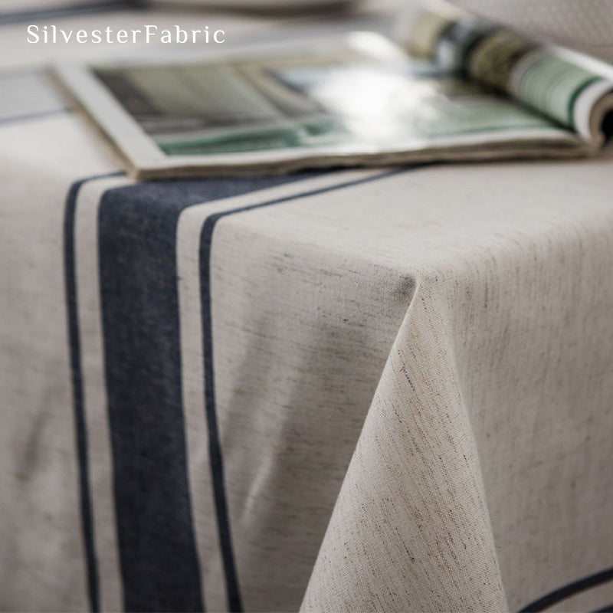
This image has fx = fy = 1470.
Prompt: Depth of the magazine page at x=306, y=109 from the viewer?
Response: It's 72.8 cm away.

